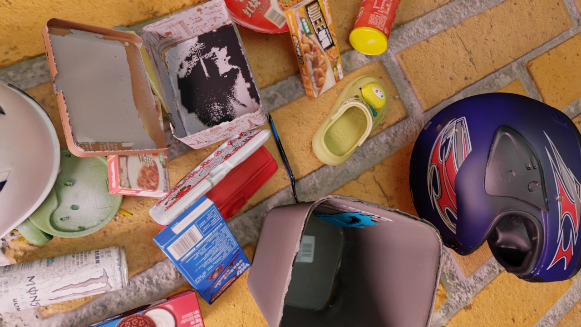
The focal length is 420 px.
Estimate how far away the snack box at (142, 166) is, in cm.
56.8
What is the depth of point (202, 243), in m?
0.56
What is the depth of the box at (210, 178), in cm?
60.0
